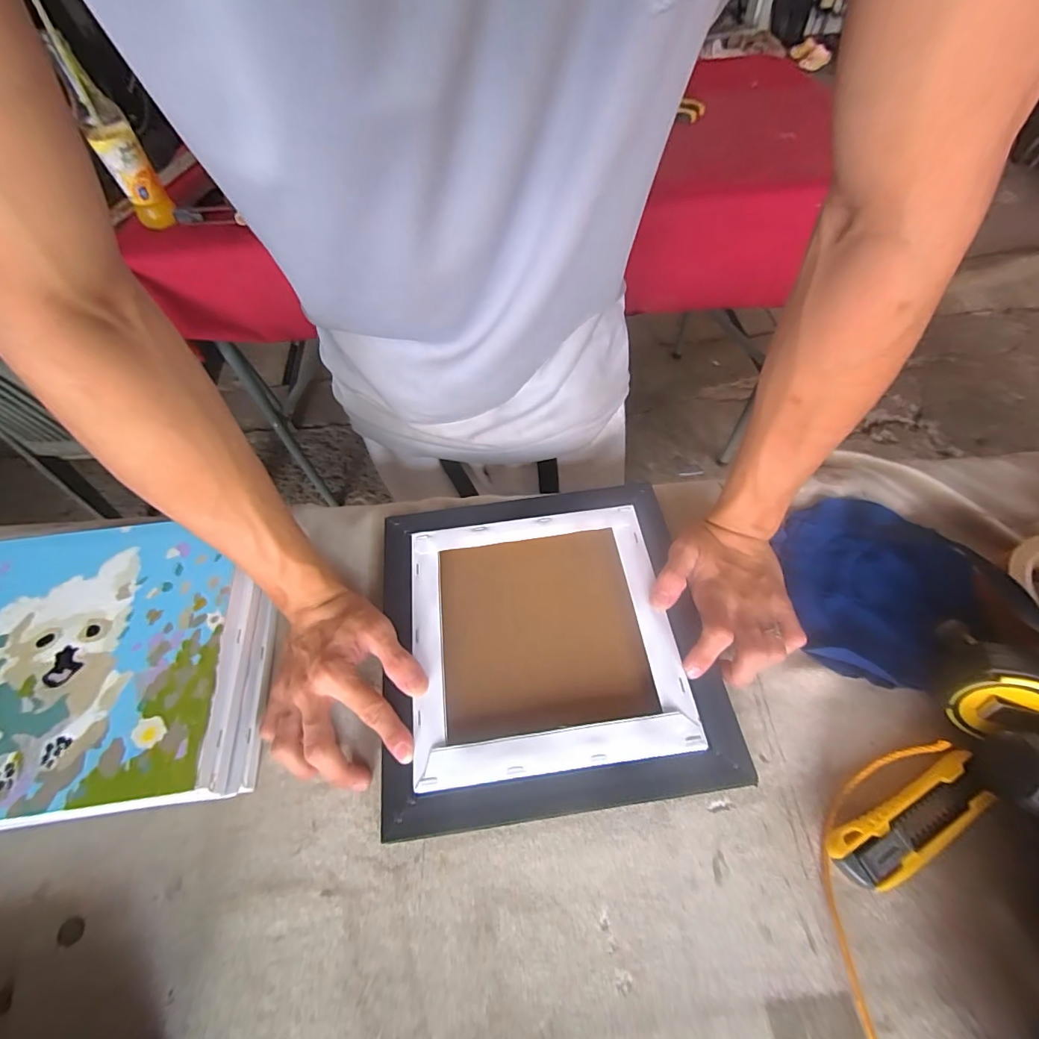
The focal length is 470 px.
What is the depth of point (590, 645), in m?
0.36
